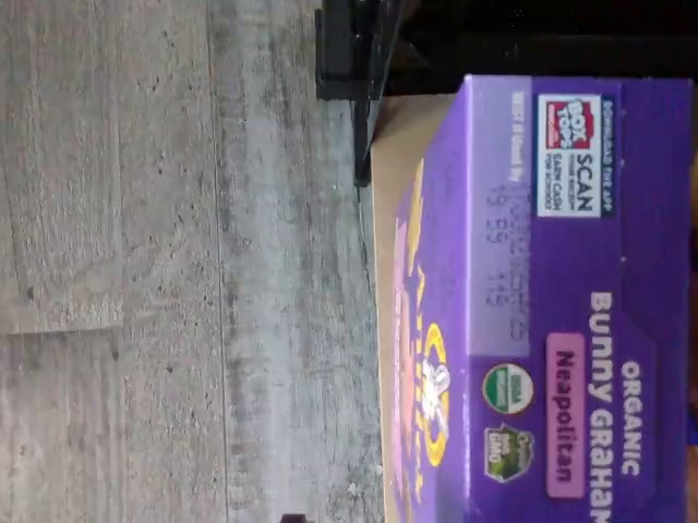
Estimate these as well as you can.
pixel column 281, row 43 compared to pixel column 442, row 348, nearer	pixel column 442, row 348
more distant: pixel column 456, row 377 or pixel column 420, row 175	pixel column 420, row 175
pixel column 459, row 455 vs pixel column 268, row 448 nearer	pixel column 459, row 455
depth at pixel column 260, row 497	39.0 centimeters
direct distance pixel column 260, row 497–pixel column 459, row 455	28.4 centimeters
